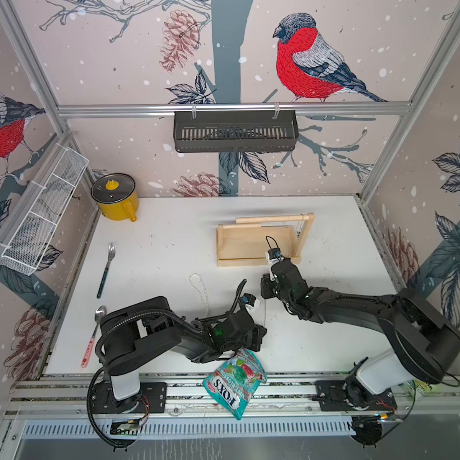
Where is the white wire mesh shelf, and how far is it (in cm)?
(26, 248), 80.1 cm
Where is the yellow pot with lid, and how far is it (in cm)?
(116, 196), 107.7 cm
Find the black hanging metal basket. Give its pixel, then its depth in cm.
(211, 132), 107.7 cm
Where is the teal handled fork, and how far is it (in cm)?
(112, 246), 105.5 cm
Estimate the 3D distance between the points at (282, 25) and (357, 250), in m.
0.80
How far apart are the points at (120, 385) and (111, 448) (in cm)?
24.2
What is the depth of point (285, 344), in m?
0.84
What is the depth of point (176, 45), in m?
0.83
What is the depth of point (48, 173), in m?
0.84
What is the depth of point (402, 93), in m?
0.91
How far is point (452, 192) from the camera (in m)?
0.76
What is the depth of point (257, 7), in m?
0.77
